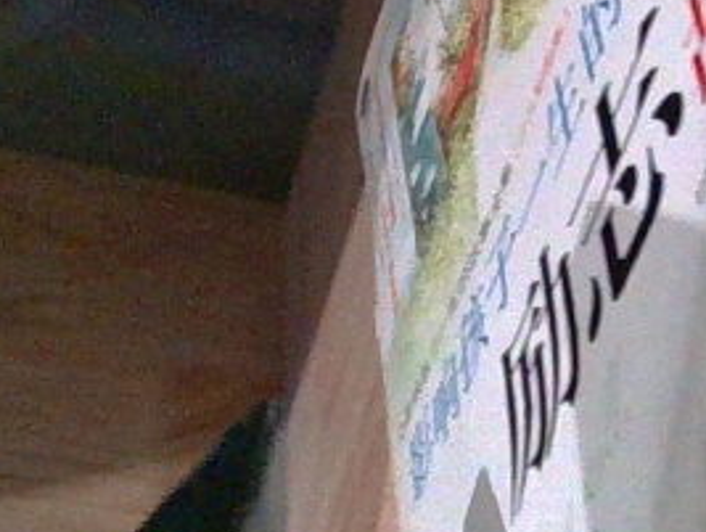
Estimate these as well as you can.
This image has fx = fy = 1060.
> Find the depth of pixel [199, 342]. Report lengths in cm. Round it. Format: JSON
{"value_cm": 36}
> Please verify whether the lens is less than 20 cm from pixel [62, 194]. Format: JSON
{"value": false}
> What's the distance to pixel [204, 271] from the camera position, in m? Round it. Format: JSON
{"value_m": 0.40}
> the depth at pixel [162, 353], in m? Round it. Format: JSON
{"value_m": 0.35}
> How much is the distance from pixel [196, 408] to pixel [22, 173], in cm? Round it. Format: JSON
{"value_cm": 14}
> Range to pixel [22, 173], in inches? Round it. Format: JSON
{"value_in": 16}
